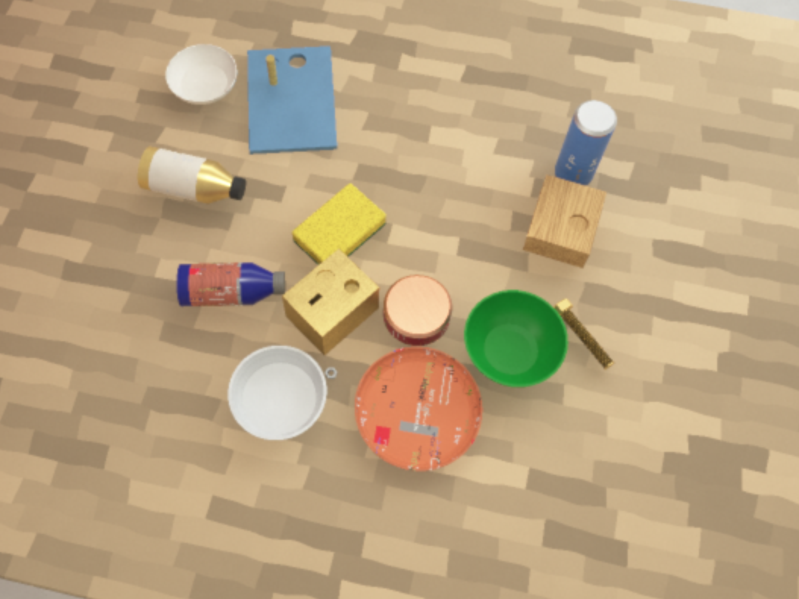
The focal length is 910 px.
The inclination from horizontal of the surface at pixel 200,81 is 0 deg.
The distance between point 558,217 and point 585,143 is 4.0 in.
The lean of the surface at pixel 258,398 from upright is 90 deg.
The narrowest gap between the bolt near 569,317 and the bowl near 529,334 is 0.7 in.
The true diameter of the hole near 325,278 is 0.9 in.
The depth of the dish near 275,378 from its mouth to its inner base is 1.0 in.
